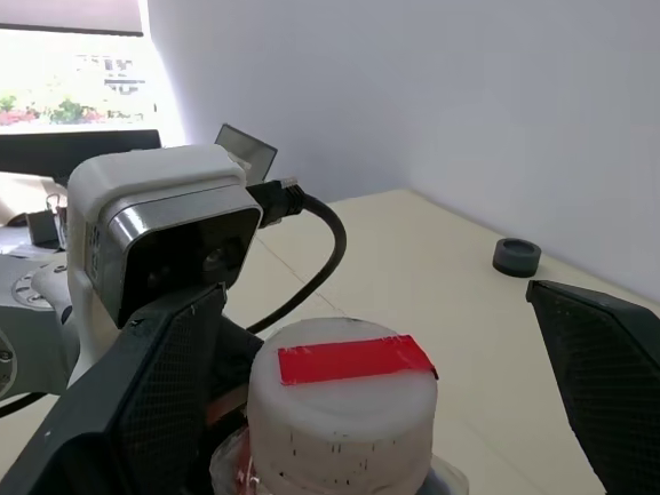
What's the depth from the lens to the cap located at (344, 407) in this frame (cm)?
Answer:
It's 8.2 centimetres away.
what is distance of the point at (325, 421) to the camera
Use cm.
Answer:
It's roughly 7.9 centimetres from the lens.
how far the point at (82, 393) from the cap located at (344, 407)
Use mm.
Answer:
About 43 millimetres, straight-line.
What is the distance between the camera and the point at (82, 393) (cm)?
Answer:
About 6.0 centimetres.
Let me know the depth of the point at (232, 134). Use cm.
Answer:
108.0 centimetres.
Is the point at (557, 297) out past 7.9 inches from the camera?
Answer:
No
